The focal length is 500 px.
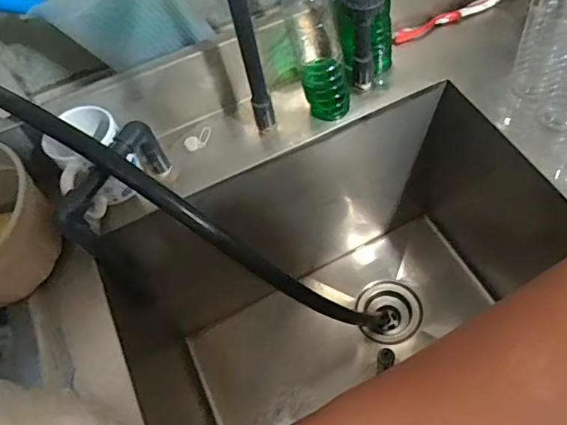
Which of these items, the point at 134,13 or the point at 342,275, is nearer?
the point at 134,13

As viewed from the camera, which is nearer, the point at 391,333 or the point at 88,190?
the point at 88,190

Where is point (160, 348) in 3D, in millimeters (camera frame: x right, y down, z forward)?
(-205, 231, 882)

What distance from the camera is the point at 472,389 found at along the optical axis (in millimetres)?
234

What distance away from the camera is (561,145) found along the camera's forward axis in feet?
2.02

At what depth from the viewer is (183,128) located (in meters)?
0.69

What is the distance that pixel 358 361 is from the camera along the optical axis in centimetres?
84.4

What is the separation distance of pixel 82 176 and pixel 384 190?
44.6 cm

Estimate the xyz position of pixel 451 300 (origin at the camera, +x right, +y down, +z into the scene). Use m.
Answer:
(0.306, 0.160, 0.879)

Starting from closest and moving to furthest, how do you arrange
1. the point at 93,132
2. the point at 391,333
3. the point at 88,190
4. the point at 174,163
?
the point at 88,190, the point at 93,132, the point at 174,163, the point at 391,333

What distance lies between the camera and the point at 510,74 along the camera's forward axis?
672 millimetres

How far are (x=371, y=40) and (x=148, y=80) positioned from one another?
291mm

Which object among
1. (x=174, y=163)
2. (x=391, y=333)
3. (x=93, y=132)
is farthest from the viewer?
(x=391, y=333)

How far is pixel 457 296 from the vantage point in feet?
2.88

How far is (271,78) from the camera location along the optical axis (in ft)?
2.38

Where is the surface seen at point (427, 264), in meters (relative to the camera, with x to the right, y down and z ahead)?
(0.270, 0.097, 0.914)

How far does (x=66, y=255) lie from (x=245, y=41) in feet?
1.06

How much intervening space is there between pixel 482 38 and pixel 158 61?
0.47 m

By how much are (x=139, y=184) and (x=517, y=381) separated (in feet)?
1.44

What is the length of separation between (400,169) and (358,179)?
2.69 inches

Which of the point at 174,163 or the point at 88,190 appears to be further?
the point at 174,163

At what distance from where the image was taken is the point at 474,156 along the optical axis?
2.821 feet

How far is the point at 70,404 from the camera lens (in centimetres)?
45.9
